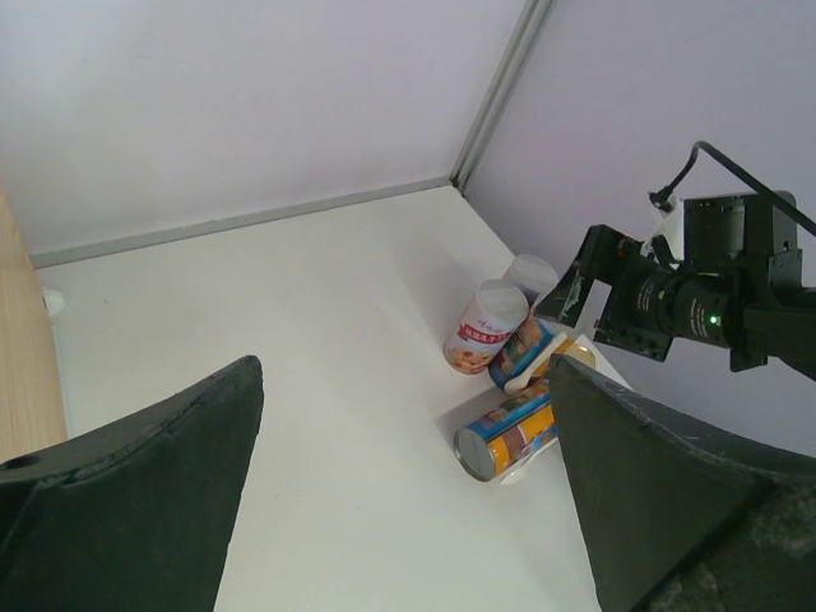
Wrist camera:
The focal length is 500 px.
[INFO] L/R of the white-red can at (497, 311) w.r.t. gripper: right
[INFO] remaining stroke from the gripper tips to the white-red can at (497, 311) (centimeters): 28.1
